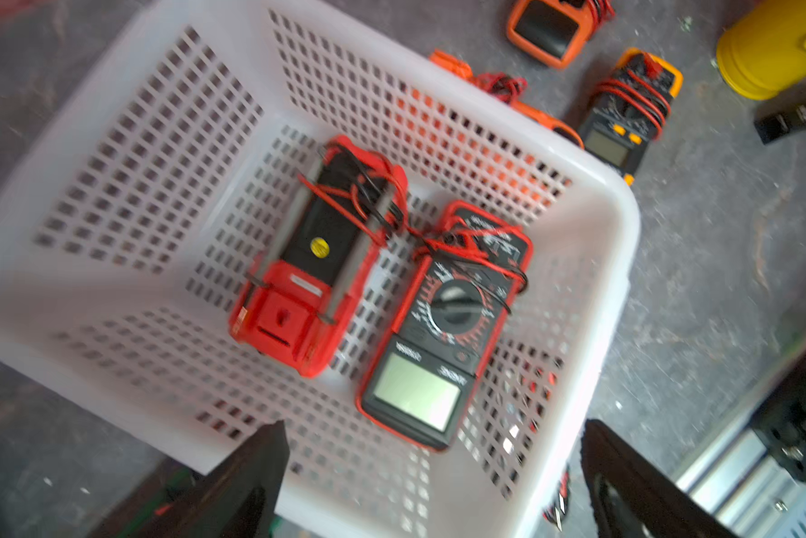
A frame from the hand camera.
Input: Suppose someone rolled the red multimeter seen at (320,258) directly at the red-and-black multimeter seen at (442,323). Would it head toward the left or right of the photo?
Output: right
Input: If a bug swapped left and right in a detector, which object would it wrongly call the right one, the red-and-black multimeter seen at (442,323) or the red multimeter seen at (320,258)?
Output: the red multimeter
